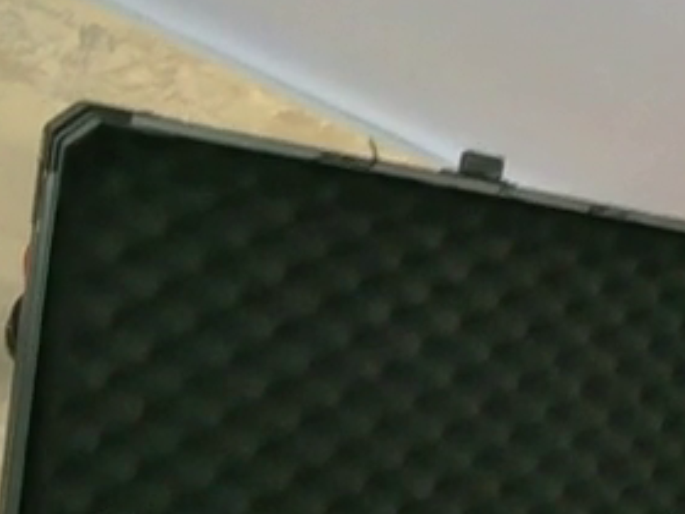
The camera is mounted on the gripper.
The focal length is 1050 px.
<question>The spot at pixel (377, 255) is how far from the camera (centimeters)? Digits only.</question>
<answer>43.8</answer>
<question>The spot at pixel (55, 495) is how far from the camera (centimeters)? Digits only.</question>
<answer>40.7</answer>
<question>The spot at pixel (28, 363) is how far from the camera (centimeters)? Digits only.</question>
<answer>38.2</answer>
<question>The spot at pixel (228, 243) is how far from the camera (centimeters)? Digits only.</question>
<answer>41.9</answer>
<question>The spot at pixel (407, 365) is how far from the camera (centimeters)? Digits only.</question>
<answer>44.8</answer>
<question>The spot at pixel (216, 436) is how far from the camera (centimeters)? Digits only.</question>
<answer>42.6</answer>
